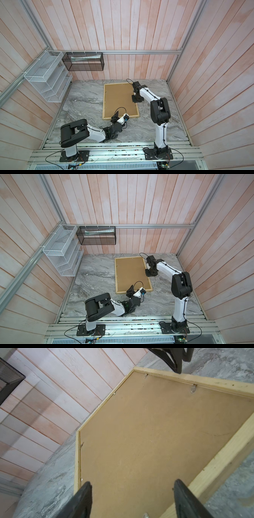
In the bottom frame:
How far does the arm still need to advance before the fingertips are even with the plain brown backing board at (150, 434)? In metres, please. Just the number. 0.134
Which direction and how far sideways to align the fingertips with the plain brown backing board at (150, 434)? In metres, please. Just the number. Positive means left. -0.037
